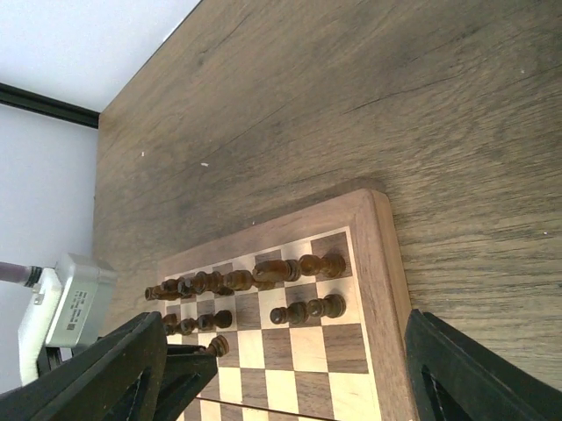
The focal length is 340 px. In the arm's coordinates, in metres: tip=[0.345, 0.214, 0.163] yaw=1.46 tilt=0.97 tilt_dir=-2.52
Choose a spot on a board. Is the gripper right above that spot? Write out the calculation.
Board: pixel (325, 368)
Going straight down, the gripper lands at: (463, 308)
Gap right in the picture ≈ -0.082 m
Gap up in the picture ≈ -0.041 m
Picture right, in the arm's axes = (cos(yaw), sin(yaw)) = (cos(1.46), sin(1.46)) = (0.111, 0.994)
Picture up, in the arm's axes = (-sin(yaw), cos(yaw)) = (-0.994, 0.111)
Move = gap right × picture right + gap up × picture up = -0.082 × (0.111, 0.994) + (-0.041) × (-0.994, 0.111) = (0.032, -0.086) m
Goal = tip + move = (0.345, 0.214) + (0.032, -0.086) = (0.377, 0.128) m
Length of the move = √(0.032² + (-0.086)²) = 0.092 m
Lined up (within 0.02 m)? 0.092 ≥ 0.02, so no
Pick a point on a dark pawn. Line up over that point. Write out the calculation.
Dark pawn: pixel (330, 306)
Going straight down, the gripper lands at: (463, 308)
Gap right in the picture ≈ -0.067 m
Gap up in the picture ≈ 0.001 m
Picture right, in the arm's axes = (cos(yaw), sin(yaw)) = (cos(1.46), sin(1.46)) = (0.111, 0.994)
Picture up, in the arm's axes = (-sin(yaw), cos(yaw)) = (-0.994, 0.111)
Move = gap right × picture right + gap up × picture up = -0.067 × (0.111, 0.994) + 0.001 × (-0.994, 0.111) = (-0.008, -0.066) m
Goal = tip + move = (0.345, 0.214) + (-0.008, -0.066) = (0.337, 0.148) m
Length of the move = √((-0.008)² + (-0.066)²) = 0.066 m
Lined up to begin with (within 0.02 m)? 0.066 ≥ 0.02, so no
